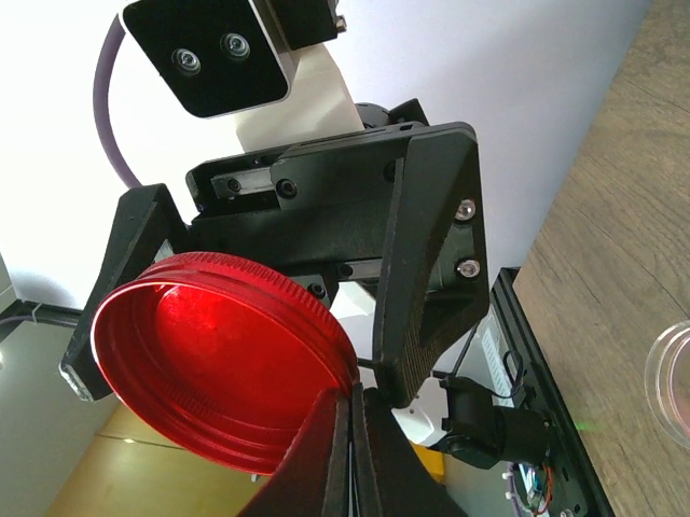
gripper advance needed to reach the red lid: 2.1 centimetres
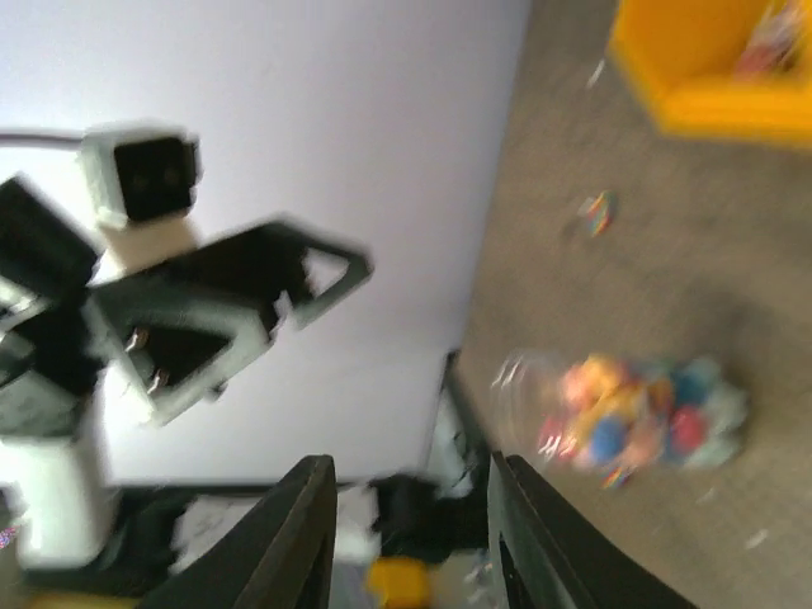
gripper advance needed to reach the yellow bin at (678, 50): 22.2 centimetres
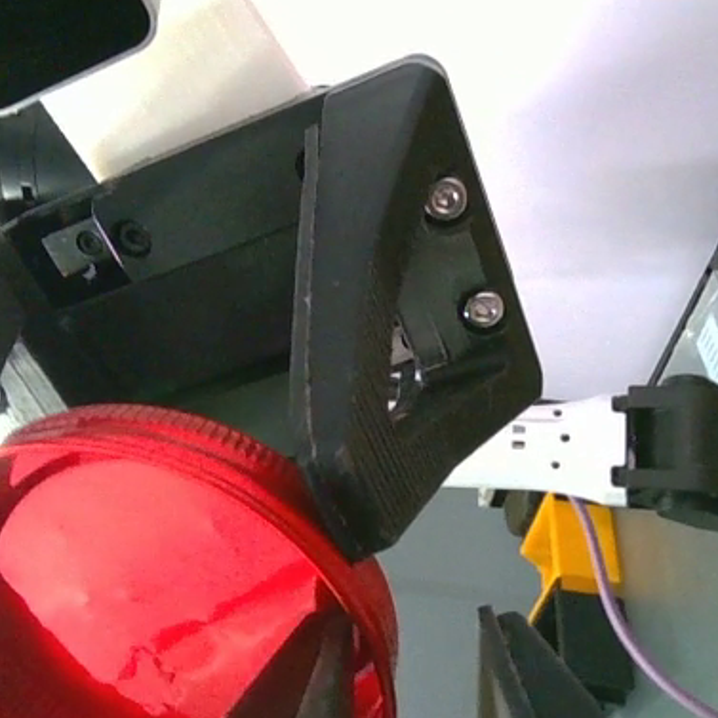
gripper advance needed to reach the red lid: 0.8 centimetres
